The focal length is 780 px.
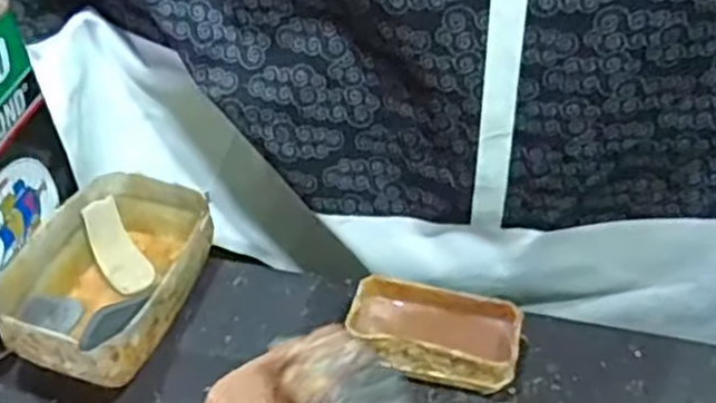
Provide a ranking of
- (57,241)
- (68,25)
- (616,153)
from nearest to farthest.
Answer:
1. (57,241)
2. (616,153)
3. (68,25)

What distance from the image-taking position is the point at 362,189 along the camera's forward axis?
0.787m

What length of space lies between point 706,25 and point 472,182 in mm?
233

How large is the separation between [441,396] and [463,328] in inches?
2.35

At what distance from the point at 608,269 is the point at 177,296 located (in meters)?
0.477

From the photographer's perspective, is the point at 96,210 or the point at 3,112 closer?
the point at 3,112

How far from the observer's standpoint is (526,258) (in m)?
0.813

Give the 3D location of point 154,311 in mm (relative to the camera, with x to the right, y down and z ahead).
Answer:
(-154, 83, 577)

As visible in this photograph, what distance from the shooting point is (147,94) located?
0.871m

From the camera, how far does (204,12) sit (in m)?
0.741

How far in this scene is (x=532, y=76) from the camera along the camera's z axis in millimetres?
675

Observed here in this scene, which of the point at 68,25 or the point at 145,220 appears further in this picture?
the point at 68,25

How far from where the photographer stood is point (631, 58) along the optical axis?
66.0cm

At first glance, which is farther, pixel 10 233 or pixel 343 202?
pixel 343 202

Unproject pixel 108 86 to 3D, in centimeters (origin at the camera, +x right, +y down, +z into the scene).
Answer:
(-27.5, -12.7, 84.8)

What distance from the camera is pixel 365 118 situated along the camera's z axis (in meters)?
0.753

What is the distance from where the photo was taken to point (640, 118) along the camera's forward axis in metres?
0.704

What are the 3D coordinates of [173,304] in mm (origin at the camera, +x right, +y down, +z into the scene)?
(-146, 81, 602)

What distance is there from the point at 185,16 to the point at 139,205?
0.605ft

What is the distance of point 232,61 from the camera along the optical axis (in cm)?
75.7

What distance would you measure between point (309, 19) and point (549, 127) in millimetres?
237

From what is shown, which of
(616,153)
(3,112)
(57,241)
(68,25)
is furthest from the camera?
(68,25)

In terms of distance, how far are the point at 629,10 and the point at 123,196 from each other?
0.451 metres
